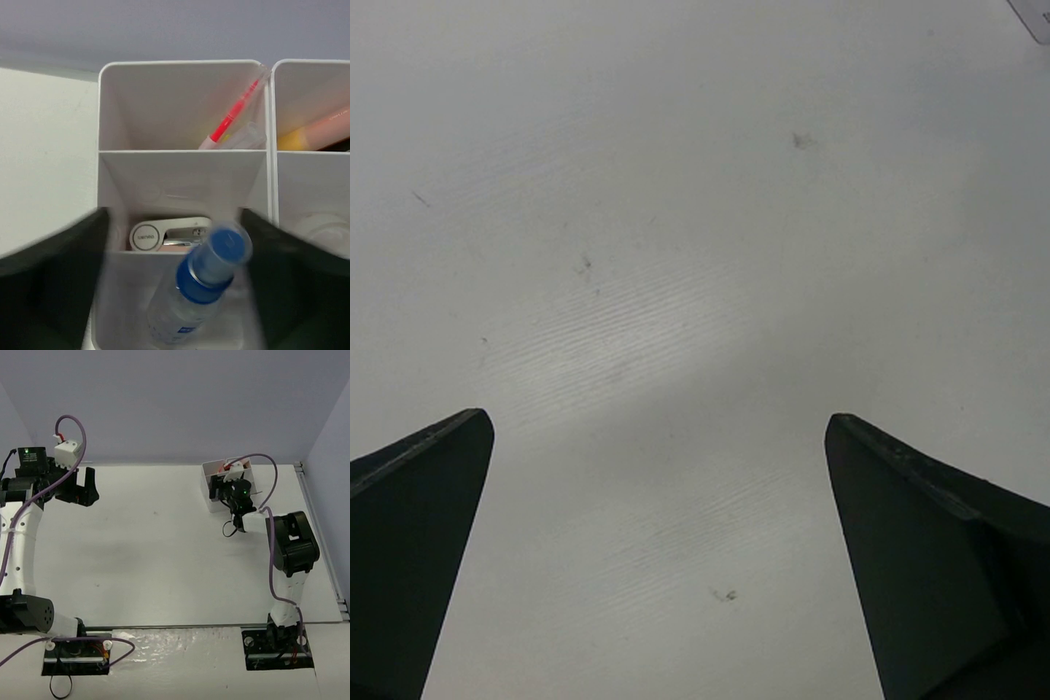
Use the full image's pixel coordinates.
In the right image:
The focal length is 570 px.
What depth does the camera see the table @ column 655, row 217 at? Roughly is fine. 44 cm or so.
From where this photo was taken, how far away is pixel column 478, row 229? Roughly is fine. It's 42 cm away.
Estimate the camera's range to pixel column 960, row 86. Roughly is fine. It's 47 cm away.
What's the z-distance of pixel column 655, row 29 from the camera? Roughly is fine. It's about 44 cm away.
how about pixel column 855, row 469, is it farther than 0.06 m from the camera Yes.
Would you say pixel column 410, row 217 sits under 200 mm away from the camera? No.
